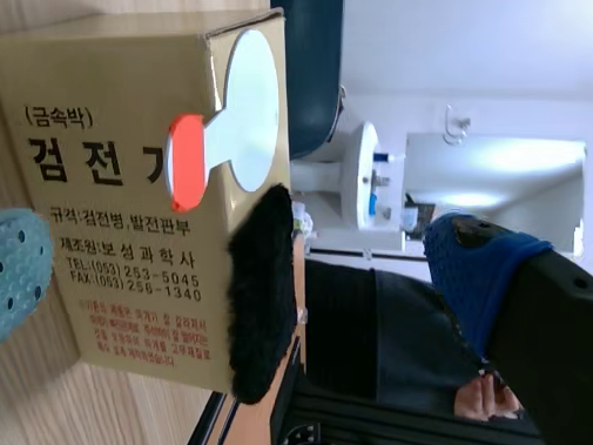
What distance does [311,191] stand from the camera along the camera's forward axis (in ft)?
8.716

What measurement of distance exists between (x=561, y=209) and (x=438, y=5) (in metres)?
1.406

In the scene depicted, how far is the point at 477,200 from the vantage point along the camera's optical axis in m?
3.084

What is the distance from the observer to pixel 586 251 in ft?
7.720

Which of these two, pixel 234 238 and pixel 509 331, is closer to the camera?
pixel 509 331

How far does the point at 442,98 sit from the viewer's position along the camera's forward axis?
8.443 feet

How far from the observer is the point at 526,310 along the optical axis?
0.085 metres

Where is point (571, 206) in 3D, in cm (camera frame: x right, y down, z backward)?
(145.9, -8.8, -246.5)

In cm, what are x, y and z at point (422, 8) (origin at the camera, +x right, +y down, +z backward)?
(50.1, -85.3, -182.6)

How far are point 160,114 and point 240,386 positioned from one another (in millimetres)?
132

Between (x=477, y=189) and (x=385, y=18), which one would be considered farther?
(x=477, y=189)

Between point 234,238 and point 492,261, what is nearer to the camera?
point 492,261

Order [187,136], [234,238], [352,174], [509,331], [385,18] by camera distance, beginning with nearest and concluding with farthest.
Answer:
[509,331], [187,136], [234,238], [385,18], [352,174]

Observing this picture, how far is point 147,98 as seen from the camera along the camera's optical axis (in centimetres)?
16.9

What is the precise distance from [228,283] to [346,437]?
2.382 feet

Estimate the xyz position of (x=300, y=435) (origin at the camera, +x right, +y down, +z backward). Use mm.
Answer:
(6, 383, -830)

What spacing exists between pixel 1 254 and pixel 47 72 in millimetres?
113

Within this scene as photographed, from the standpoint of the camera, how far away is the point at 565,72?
215.4 cm

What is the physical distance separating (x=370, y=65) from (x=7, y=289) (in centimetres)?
242.6

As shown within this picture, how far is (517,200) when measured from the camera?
2987 millimetres

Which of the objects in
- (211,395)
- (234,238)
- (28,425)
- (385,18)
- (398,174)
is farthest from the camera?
(398,174)

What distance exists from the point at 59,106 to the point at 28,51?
23 millimetres

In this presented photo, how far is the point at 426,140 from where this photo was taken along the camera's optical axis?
8.580ft
